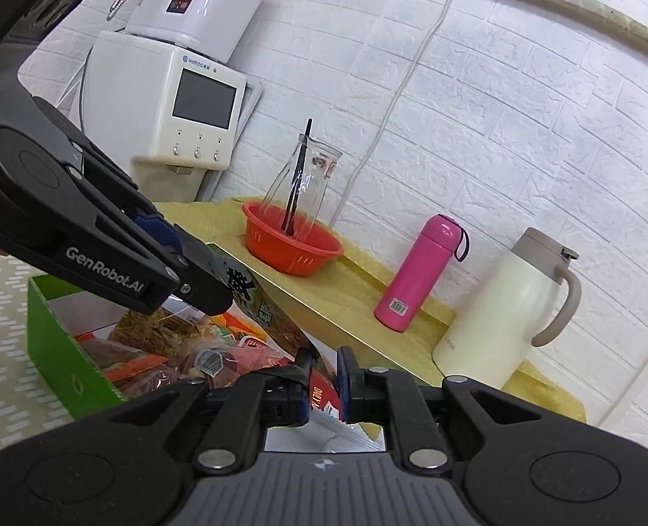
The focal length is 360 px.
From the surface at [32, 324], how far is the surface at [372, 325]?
about 46.7 centimeters
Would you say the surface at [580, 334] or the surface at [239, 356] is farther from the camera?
the surface at [580, 334]
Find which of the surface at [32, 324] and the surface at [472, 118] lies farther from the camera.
the surface at [472, 118]
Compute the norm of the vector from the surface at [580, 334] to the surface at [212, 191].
about 82.7 centimeters
